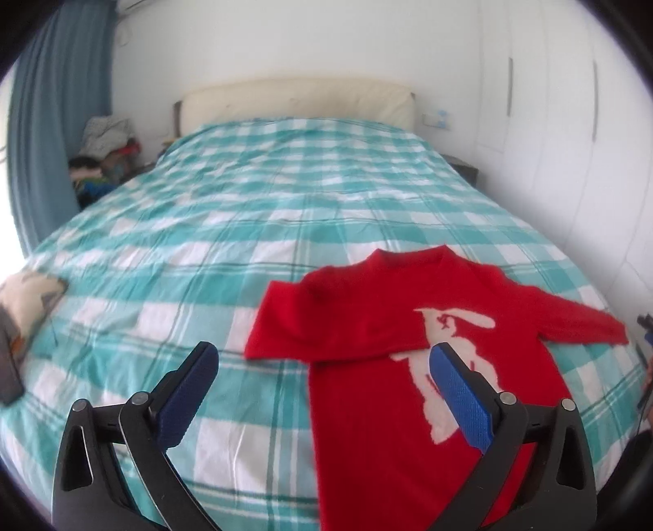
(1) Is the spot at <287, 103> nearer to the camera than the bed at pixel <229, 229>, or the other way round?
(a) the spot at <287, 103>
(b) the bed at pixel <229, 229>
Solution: b
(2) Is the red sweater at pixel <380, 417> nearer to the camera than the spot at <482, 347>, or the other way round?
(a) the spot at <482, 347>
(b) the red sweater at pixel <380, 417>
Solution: b
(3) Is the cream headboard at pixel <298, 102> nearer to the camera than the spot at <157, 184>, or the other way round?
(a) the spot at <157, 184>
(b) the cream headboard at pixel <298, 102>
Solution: a
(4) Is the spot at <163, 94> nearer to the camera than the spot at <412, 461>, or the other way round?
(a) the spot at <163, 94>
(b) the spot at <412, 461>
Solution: b
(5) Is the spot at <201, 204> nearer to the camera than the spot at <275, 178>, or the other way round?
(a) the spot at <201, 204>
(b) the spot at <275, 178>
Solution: a
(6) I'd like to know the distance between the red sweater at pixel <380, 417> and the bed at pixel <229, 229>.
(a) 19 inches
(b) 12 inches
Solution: a
